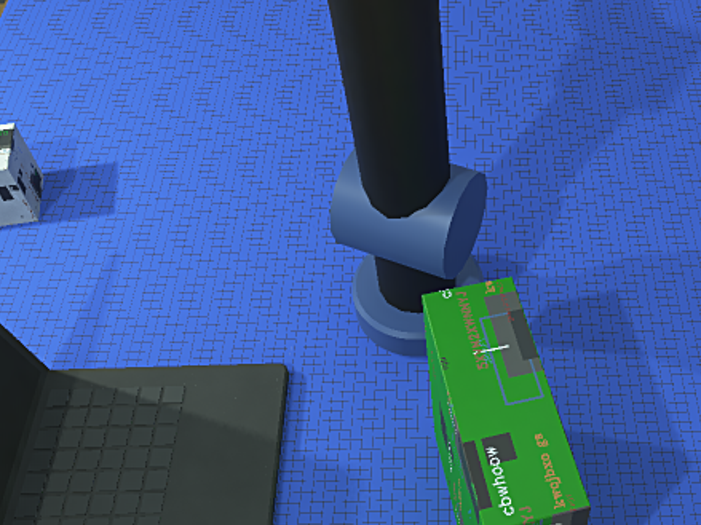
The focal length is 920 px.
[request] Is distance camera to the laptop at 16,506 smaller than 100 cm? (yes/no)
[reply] yes
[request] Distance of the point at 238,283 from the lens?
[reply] around 87.0 cm
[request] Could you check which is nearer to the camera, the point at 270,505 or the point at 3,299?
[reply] the point at 270,505
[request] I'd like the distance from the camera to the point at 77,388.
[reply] around 80.5 cm
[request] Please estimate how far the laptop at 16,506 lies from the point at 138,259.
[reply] around 25.3 cm
